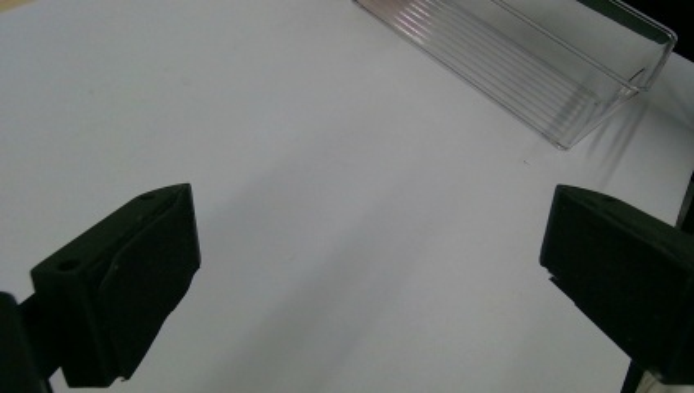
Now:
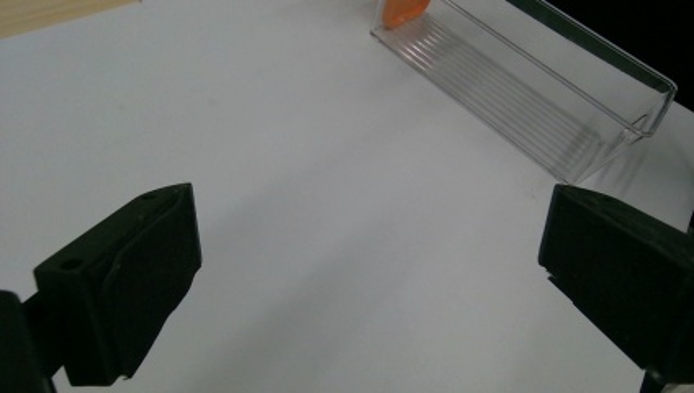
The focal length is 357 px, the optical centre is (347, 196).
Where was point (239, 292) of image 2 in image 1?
[228, 277]
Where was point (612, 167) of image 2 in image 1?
[609, 127]
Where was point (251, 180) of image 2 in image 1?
[233, 163]
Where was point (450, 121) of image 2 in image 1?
[439, 89]
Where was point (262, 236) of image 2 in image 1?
[248, 220]
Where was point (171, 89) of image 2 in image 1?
[144, 72]
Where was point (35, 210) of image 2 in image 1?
[11, 207]
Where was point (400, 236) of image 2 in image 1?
[390, 211]
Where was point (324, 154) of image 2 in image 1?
[309, 131]
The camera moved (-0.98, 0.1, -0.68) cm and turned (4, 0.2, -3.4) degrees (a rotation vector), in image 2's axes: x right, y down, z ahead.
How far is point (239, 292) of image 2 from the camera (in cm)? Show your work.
Match in image 1: (228, 277)
Lens distortion: small
Corrected for the turn = (228, 277) rotated by (-4, -0.2, 3.4) degrees = (219, 296)
Shift in x = 219 - 239 = -20 px
Pixels from centre = 219 - 347 = -128 px
Depth = (focal length * move right - pixels from centre * move ahead) / shift = (357 * (-0.98) - (-128) * (-0.68)) / (-20) = (-349.86 - 87.04) / (-20) = -436.9 / (-20) = 21.8 cm
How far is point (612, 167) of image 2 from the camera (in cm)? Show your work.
Match in image 1: (609, 127)
Lens distortion: small
Corrected for the turn = (609, 127) rotated by (-4, -0.2, 3.4) degrees = (607, 168)
Shift in x = 607 - 612 = -5 px, too small to triangulate
Depth by eye ~ 34.5 cm
